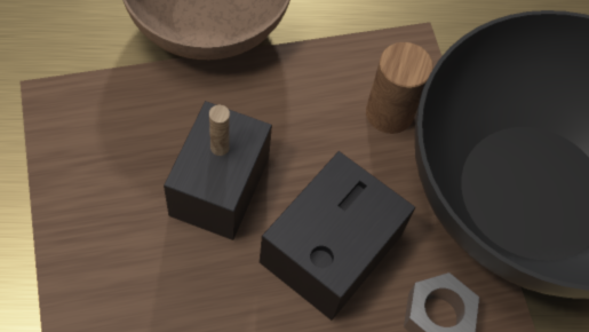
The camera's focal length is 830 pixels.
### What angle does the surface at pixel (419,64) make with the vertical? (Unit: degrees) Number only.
90

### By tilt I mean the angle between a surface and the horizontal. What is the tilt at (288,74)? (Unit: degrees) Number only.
0

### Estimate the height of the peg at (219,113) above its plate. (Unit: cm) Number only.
4.1

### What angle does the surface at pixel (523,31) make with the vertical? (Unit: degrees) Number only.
10

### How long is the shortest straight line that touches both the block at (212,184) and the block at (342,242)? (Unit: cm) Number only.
2.2

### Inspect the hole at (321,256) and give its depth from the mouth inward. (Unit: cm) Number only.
0.8

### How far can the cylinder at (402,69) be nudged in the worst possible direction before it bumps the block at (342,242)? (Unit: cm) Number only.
5.2

